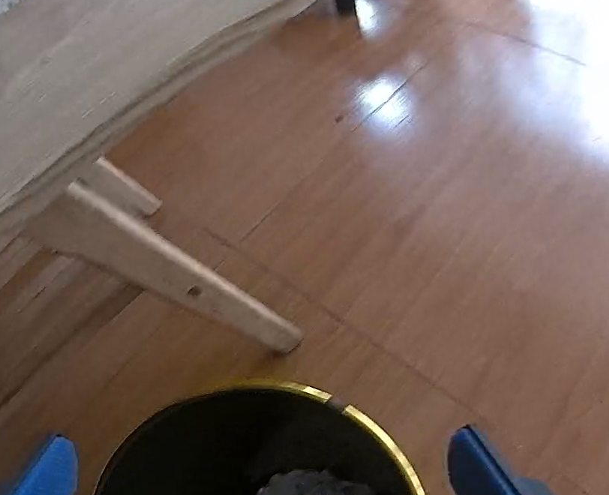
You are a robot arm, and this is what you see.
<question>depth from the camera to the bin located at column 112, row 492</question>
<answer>29.6 cm</answer>
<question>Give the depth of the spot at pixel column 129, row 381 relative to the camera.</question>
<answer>63.6 cm</answer>
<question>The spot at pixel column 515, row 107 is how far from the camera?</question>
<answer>80.4 cm</answer>
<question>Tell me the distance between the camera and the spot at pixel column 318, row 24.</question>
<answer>111.9 cm</answer>
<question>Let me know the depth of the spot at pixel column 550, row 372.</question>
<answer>52.0 cm</answer>
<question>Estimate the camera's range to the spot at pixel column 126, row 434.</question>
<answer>58.8 cm</answer>
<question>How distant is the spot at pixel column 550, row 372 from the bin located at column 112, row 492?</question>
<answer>52.0 cm</answer>
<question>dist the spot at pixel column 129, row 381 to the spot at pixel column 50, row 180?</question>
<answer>51.6 cm</answer>
